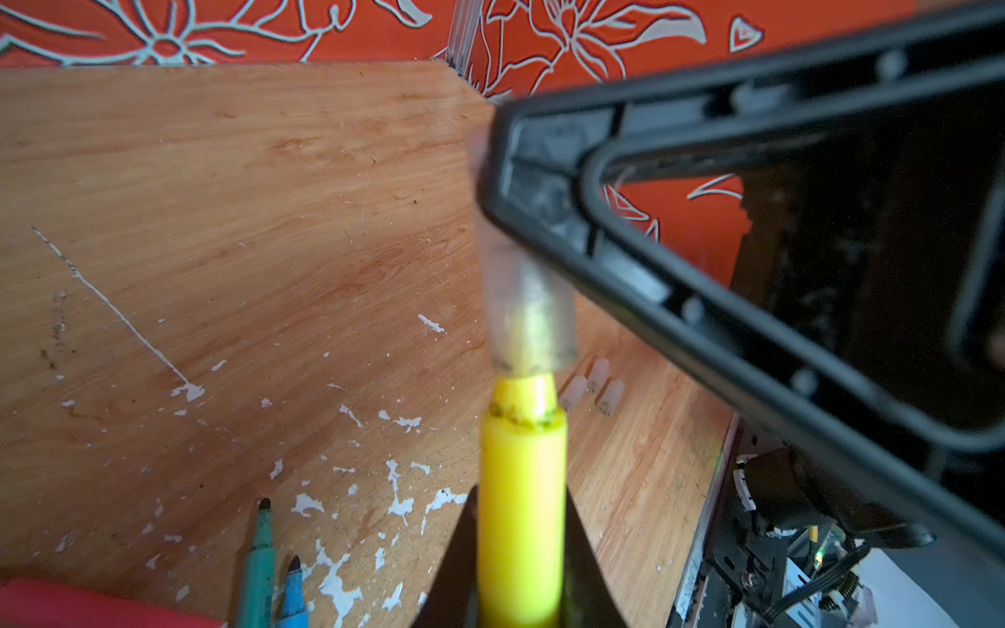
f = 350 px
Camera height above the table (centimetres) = 28.5
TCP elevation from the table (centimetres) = 18.6
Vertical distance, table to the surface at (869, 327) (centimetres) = 26.3
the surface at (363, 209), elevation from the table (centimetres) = 0.0
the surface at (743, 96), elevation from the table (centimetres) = 27.7
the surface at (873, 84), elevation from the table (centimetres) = 28.4
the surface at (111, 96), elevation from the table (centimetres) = 0.0
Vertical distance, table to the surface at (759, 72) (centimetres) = 27.9
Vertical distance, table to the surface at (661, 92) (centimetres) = 27.3
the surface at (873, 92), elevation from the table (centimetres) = 28.3
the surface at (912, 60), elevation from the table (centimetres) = 28.7
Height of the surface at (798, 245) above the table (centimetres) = 26.1
